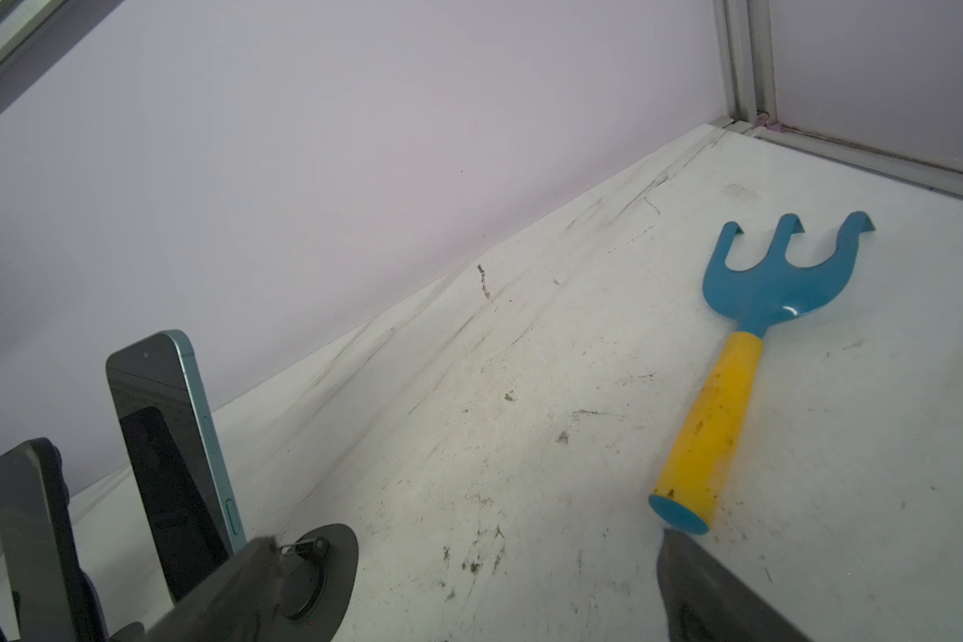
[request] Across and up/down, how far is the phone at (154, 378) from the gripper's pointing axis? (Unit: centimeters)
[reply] Aligning the claw with the phone at (154, 378) in gripper coordinates takes 16.5 cm to the left and 2.7 cm down.
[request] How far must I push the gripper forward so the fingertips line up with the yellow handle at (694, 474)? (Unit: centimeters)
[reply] About 6.8 cm.
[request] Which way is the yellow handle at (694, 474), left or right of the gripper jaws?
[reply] Easy: right.
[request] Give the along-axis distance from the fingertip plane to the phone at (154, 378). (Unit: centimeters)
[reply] 11.3 cm along the approach axis.
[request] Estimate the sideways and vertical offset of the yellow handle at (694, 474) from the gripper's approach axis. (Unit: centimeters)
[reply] Move the gripper 10.2 cm to the right and 4.3 cm down.
